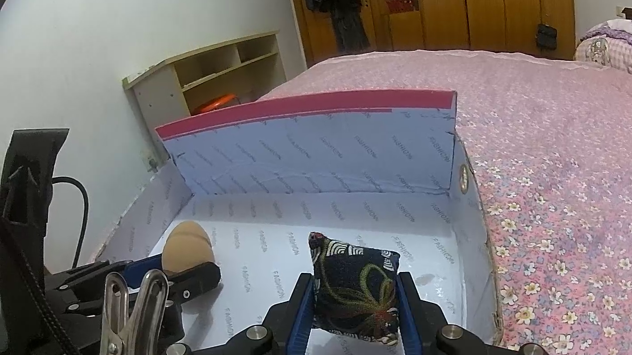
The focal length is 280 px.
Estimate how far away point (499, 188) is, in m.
0.21
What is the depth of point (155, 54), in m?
1.07
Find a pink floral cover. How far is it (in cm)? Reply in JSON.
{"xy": [587, 249], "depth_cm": 15.2}
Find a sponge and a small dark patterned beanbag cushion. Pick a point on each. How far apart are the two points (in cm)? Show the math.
Sponge: at (187, 248), depth ≈ 16.3 cm
Small dark patterned beanbag cushion: at (353, 284), depth ≈ 10.7 cm
Difference in the image plane ≈ 11.6 cm
Depth difference = 16.3 - 10.7 = 5.6 cm
Distance = sqrt(difference in the image plane^2 + depth difference^2) = sqrt(11.6^2 + 5.6^2) = 12.9 cm
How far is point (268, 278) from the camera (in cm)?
17.8
